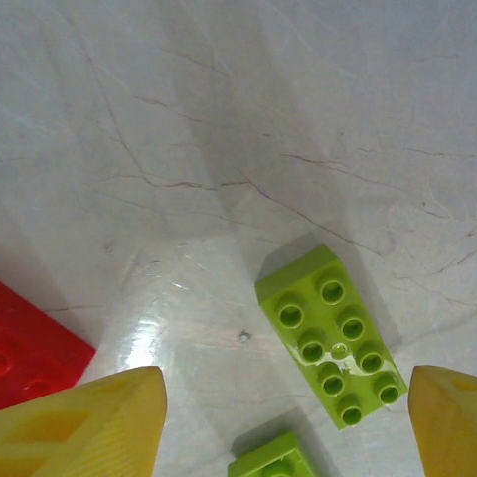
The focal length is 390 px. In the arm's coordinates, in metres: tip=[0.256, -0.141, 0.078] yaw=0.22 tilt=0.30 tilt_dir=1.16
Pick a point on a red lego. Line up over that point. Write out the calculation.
Red lego: at (15, 349)
Going straight down, the gripper lands at: (263, 317)
Gap right in the image: about -0.079 m
Gap up in the image: about -0.006 m
Image right, in the arm's axes = (cos(yaw), sin(yaw)) = (cos(0.22), sin(0.22)) = (0.976, 0.218)
Image up, in the arm's axes = (-sin(yaw), cos(yaw)) = (-0.218, 0.976)
Move = gap right * image right + gap up * image up = -0.079 * (0.976, 0.218) + (-0.006) * (-0.218, 0.976) = (-0.076, -0.023) m
New position = tip + move = (0.256, -0.141) + (-0.076, -0.023) = (0.180, -0.164) m
Length of the move = sqrt((-0.076)^2 + (-0.023)^2) = 0.079 m
Lined up before moving (within 0.02 m)? 0.079 >= 0.02, so no
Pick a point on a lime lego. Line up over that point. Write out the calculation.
Lime lego: at (333, 336)
Going straight down, the gripper lands at: (263, 317)
Gap right in the image: about 0.025 m
Gap up in the image: about -0.010 m
Image right, in the arm's axes = (cos(yaw), sin(yaw)) = (cos(0.22), sin(0.22)) = (0.976, 0.218)
Image up, in the arm's axes = (-sin(yaw), cos(yaw)) = (-0.218, 0.976)
Move = gap right * image right + gap up * image up = 0.025 * (0.976, 0.218) + (-0.010) * (-0.218, 0.976) = (0.027, -0.004) m
New position = tip + move = (0.256, -0.141) + (0.027, -0.004) = (0.283, -0.145) m
Length of the move = sqrt(0.027^2 + (-0.004)^2) = 0.027 m
Lined up before moving (within 0.02 m)? 0.027 >= 0.02, so no
